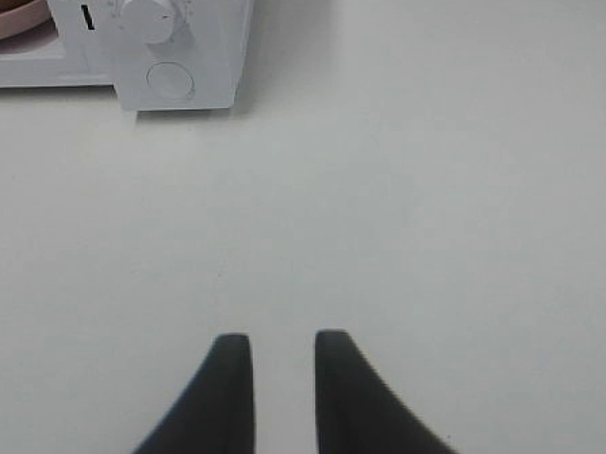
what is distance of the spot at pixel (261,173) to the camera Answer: I'd estimate 50.6 centimetres.
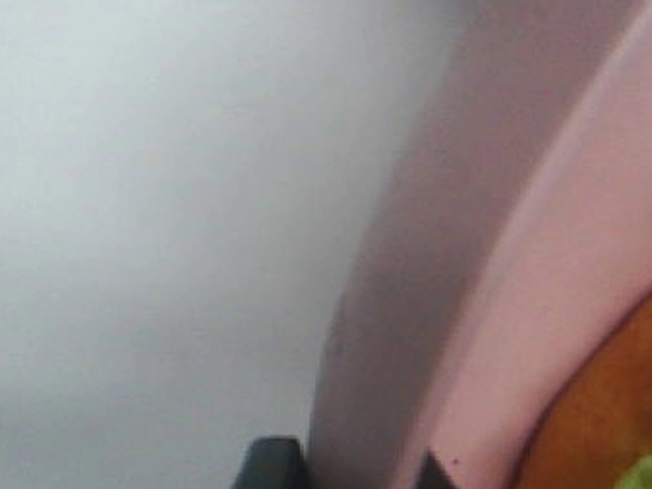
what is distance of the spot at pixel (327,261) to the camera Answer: I'd estimate 21.9 centimetres.
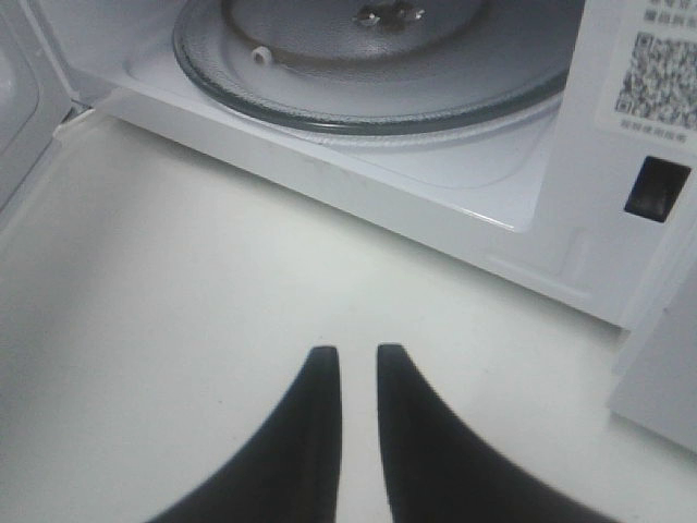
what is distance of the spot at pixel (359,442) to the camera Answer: I'd estimate 19.9 centimetres.
